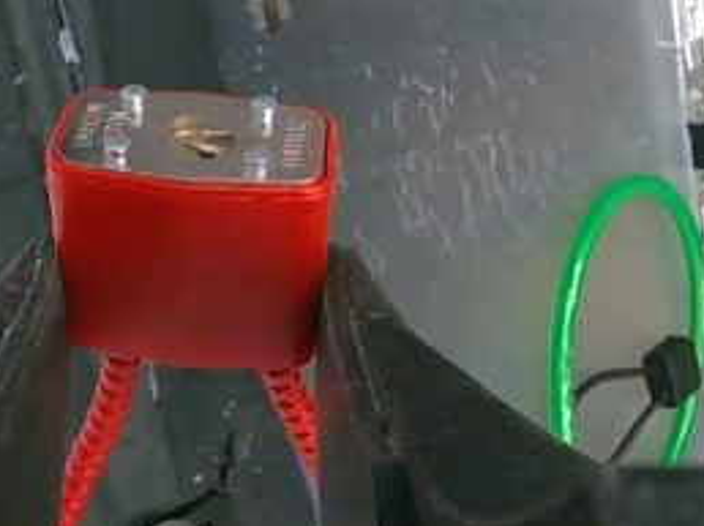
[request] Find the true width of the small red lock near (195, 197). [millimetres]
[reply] Approx. 32 millimetres
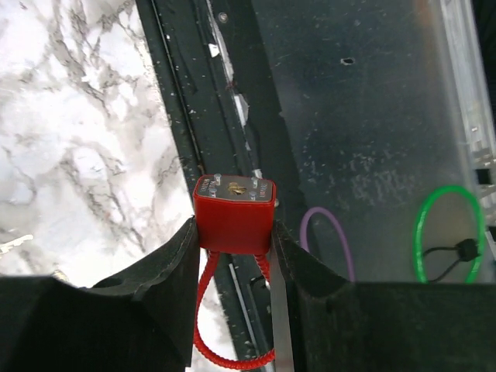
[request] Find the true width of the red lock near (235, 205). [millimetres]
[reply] Approx. 32 millimetres
